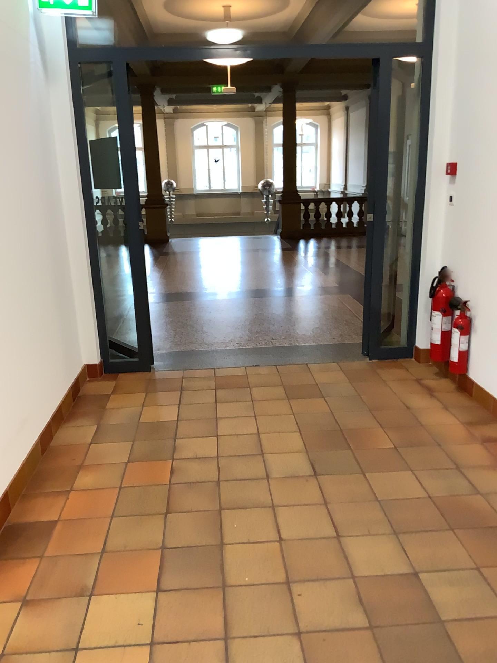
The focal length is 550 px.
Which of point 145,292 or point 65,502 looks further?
point 145,292

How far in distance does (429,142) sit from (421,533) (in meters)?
2.87

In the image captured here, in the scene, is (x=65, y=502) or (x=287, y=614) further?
(x=65, y=502)

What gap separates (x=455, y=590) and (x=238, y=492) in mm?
1076

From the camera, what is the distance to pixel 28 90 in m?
3.32

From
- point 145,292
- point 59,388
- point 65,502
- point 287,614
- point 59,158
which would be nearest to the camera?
point 287,614

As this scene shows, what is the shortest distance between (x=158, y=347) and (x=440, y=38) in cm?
325

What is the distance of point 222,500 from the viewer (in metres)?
2.67

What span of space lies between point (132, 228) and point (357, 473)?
8.37 feet

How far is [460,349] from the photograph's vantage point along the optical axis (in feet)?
12.5

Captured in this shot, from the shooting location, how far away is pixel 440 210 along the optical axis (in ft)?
13.5

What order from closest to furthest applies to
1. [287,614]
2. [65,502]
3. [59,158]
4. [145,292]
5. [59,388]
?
1. [287,614]
2. [65,502]
3. [59,388]
4. [59,158]
5. [145,292]

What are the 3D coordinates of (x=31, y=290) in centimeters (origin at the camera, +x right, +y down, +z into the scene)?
(-121, -19, 306)

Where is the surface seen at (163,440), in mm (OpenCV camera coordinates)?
(-502, 690, 3268)

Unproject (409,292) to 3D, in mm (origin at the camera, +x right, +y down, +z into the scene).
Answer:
(1311, -256, 4461)

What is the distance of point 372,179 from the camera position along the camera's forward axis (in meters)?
4.14

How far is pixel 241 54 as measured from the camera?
3.93 meters

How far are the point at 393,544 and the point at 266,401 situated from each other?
1597mm

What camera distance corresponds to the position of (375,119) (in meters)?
4.03

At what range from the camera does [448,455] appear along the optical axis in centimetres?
302

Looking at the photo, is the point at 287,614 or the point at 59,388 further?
the point at 59,388

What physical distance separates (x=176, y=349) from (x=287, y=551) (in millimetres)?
2774

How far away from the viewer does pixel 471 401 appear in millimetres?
3664
